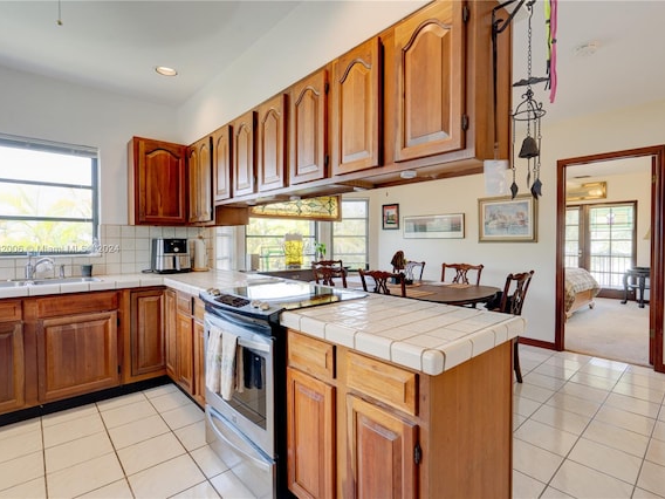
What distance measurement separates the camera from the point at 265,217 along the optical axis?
13.6 feet

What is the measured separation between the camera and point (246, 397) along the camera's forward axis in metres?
1.73

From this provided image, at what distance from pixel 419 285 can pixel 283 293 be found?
1.79 m

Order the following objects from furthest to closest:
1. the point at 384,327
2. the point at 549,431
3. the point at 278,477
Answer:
the point at 549,431 → the point at 278,477 → the point at 384,327

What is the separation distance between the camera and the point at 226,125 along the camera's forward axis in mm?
2895

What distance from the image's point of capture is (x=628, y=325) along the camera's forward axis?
15.9 ft

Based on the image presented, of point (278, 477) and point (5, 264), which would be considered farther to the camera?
point (5, 264)

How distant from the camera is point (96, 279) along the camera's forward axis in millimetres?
2913

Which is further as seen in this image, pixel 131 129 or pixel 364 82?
pixel 131 129

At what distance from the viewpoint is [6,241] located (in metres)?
2.92

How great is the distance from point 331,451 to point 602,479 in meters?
1.50

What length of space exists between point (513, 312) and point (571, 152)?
2083 mm

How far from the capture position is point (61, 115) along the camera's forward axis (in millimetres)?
3143

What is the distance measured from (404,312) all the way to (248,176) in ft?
5.46

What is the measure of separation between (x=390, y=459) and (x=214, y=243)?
3141mm

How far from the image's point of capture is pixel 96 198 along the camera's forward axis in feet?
11.0

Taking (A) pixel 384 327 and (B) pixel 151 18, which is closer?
(A) pixel 384 327

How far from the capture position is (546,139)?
3856 millimetres

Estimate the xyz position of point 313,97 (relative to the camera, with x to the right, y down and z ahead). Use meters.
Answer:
(-0.11, -0.92, 2.06)

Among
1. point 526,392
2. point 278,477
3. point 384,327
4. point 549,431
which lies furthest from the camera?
point 526,392

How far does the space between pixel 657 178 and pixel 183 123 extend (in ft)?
15.6

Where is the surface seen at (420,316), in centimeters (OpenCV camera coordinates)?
(39, 29, 146)

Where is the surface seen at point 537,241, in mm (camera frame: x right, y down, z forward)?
(2424, -90, 3911)
